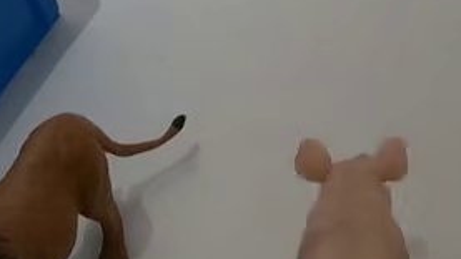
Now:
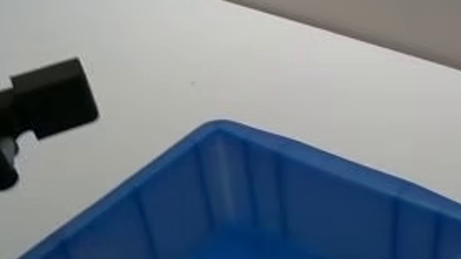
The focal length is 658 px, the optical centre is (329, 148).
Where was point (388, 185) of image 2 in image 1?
out of view
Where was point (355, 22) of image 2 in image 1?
out of view
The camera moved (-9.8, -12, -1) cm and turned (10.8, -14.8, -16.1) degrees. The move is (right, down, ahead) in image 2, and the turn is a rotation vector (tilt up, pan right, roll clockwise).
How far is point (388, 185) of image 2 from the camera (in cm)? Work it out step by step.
Same point in image 1: out of view, so can't triangulate
Estimated depth ≈ 33.5 cm
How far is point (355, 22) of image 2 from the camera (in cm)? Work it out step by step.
Same point in image 1: out of view, so can't triangulate
Estimated depth ≈ 60.8 cm
